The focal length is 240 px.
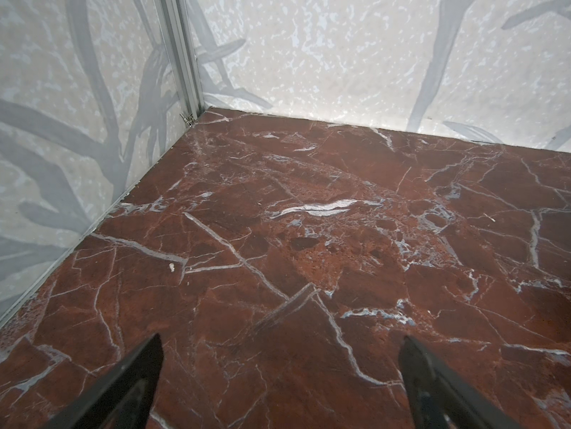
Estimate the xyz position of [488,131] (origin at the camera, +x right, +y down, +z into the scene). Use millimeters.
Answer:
(321, -123, 391)

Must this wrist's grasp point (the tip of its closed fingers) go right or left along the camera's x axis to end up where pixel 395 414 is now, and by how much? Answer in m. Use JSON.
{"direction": "right", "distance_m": 0.070}

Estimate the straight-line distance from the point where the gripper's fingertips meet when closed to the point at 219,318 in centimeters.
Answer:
10.2

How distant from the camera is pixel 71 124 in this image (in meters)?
0.257

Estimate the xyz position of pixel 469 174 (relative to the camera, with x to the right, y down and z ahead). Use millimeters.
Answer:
(231, -47, 311)

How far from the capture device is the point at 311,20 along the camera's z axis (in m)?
0.343

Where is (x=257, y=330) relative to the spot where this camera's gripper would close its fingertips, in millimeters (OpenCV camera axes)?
(-18, 30, 82)

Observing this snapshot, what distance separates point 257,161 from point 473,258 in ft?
0.820

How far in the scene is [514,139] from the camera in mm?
391

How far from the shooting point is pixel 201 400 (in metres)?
0.149

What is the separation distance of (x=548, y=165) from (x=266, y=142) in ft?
1.233

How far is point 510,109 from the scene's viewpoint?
1.200 feet

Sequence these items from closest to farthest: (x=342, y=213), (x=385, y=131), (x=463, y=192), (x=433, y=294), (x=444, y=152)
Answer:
(x=433, y=294)
(x=342, y=213)
(x=463, y=192)
(x=444, y=152)
(x=385, y=131)

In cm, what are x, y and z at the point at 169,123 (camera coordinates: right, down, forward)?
(-20.3, -14.9, 41.1)

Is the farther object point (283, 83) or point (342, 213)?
point (283, 83)

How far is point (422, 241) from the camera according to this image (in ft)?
0.781

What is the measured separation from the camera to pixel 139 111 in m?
0.345

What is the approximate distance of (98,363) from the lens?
0.522ft

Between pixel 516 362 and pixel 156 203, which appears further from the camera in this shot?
pixel 156 203

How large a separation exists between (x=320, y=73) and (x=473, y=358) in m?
0.379

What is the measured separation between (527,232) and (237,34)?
1.446ft

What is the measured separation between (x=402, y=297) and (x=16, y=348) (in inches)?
11.35

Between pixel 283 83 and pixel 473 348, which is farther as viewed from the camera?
pixel 283 83

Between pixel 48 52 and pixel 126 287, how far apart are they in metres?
0.230

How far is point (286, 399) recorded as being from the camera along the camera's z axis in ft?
0.499

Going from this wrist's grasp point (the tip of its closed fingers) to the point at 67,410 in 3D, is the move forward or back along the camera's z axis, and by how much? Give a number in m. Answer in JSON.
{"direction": "back", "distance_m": 0.036}

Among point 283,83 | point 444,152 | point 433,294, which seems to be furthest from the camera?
point 283,83
